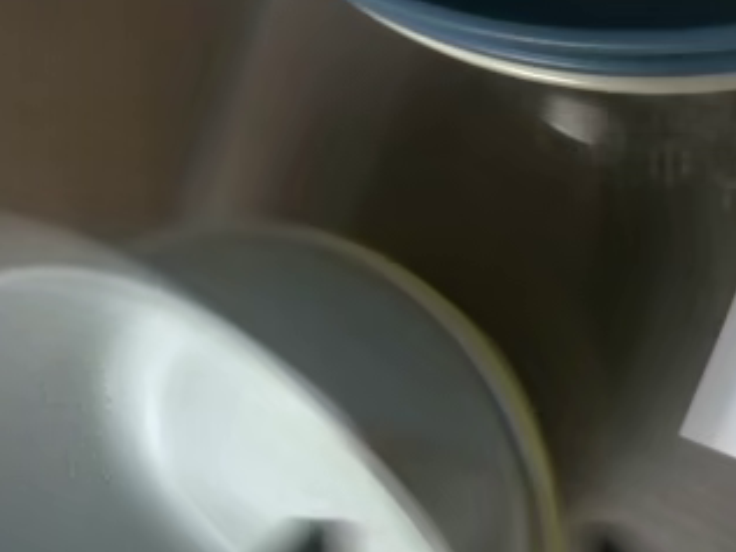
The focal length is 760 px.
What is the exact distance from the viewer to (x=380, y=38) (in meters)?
0.187

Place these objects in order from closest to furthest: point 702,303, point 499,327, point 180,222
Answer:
1. point 702,303
2. point 499,327
3. point 180,222

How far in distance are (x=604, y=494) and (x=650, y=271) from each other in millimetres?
54

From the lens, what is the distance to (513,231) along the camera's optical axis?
6.93 inches

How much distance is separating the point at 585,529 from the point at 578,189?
0.265ft

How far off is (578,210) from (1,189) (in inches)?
7.03

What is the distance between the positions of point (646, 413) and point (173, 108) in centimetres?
15.0

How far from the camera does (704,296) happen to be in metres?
0.158

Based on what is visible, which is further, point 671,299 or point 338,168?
point 338,168

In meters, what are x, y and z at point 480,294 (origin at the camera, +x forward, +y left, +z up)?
(0.181, -0.028, -0.005)

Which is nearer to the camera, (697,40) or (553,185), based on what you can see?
(697,40)

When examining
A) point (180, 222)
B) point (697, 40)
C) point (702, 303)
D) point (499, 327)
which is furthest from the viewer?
point (180, 222)

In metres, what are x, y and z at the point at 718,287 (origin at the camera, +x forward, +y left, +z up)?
(0.157, -0.076, -0.002)

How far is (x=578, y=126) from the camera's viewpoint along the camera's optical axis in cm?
16.8

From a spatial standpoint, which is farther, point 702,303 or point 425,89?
point 425,89

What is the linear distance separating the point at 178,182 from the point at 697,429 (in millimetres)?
151

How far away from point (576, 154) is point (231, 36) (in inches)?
3.90

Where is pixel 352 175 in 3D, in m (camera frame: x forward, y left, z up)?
(0.194, 0.003, 0.025)

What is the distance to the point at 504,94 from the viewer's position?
175 mm

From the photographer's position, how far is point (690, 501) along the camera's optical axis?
163 millimetres

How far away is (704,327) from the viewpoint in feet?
0.521

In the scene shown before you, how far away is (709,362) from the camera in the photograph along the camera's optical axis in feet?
0.520

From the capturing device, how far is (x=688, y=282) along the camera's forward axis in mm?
160
